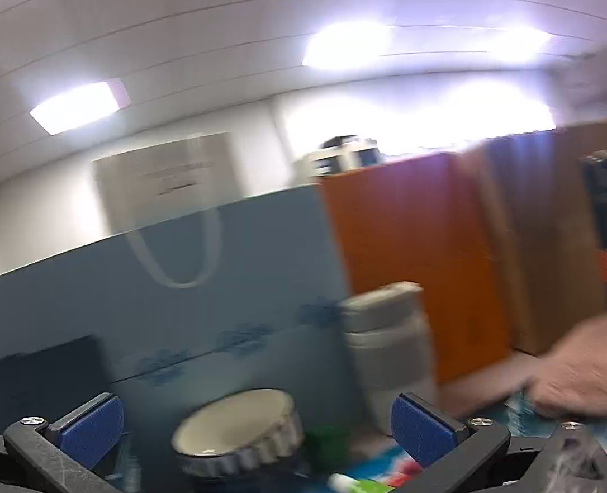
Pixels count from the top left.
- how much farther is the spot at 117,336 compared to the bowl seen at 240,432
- About 5.2 cm
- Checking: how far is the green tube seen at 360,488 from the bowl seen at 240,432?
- About 10.7 cm
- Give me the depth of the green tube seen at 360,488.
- About 27.2 cm
